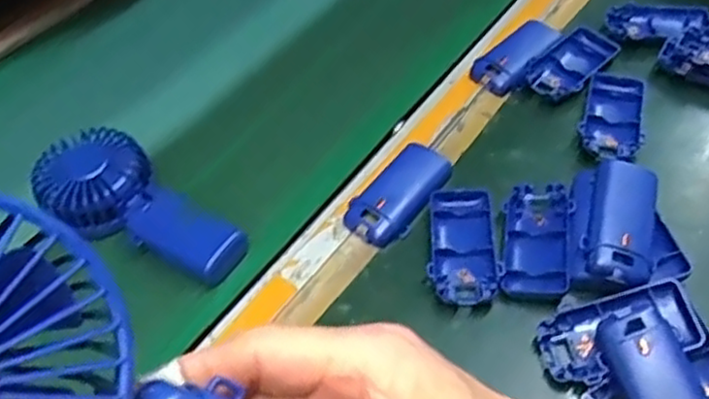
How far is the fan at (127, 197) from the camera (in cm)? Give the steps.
Endpoints: (48, 147), (232, 270)
Physical size ≈ 16.5 cm
Apparent size = sqrt((232 - 48)^2 + (270 - 147)^2) = 221 px
Focal length ≈ 700 px
Distance = focal length * physical size / apparent size = 700 * 16.5 / 221 = 52.3 cm
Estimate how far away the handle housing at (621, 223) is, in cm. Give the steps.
Endpoints: (628, 162), (615, 284)
Physical size ≈ 8.6 cm
Apparent size = sqrt((628 - 615)^2 + (284 - 162)^2) = 123 px
Distance = focal length * physical size / apparent size = 700 * 8.6 / 123 = 48.9 cm
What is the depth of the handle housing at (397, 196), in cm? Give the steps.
Endpoints: (435, 150), (361, 237)
Physical size ≈ 8.7 cm
Apparent size = sqrt((435 - 361)^2 + (237 - 150)^2) = 114 px
Distance = focal length * physical size / apparent size = 700 * 8.7 / 114 = 53.4 cm
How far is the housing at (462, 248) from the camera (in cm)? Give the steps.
Endpoints: (462, 189), (462, 307)
Physical size ≈ 8.5 cm
Apparent size = 307 - 189 = 118 px
Distance = focal length * physical size / apparent size = 700 * 8.5 / 118 = 50.4 cm
